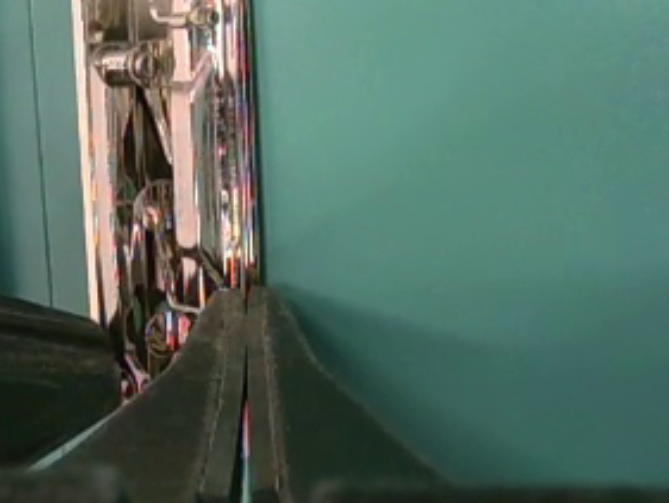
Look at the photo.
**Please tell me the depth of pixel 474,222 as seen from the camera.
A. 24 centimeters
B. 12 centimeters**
B

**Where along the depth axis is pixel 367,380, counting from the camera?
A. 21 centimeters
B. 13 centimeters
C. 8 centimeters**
B

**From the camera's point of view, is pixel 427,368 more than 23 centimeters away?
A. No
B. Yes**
A

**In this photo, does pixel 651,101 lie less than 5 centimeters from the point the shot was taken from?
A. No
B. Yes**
A

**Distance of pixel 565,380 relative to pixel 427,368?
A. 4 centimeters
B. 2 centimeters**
B

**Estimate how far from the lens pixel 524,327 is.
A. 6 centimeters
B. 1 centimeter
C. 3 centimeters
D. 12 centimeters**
D

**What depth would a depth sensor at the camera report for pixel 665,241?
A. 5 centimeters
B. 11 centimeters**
B

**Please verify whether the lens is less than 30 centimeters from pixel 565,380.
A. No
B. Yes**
B

